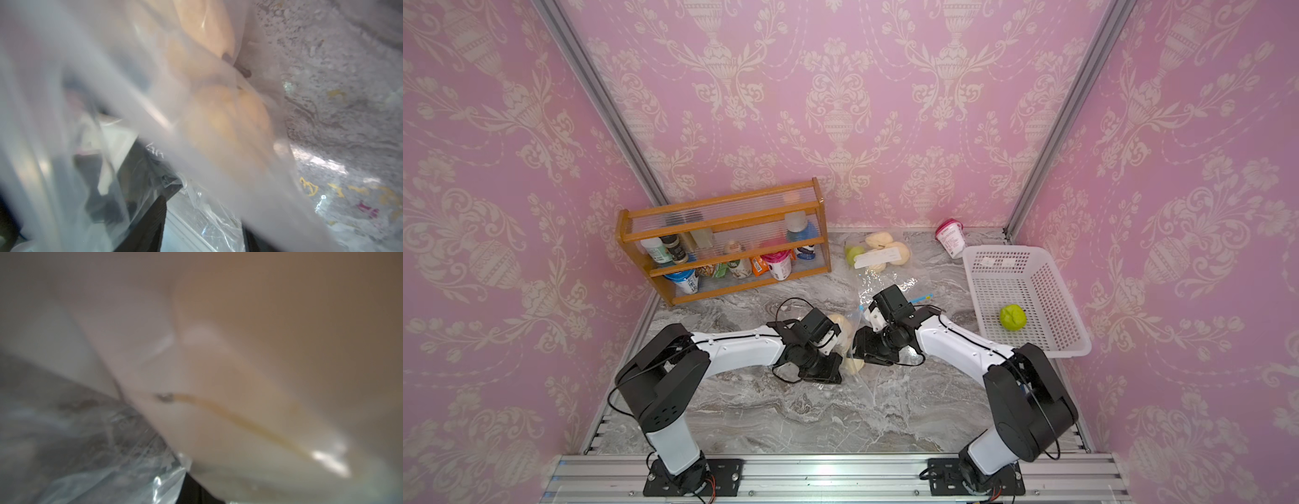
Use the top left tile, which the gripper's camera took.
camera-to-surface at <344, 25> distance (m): 0.083
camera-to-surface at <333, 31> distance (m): 0.086
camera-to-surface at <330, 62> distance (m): 0.091
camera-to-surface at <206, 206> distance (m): 0.222
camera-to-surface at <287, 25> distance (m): 0.099
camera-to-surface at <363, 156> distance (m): 0.095
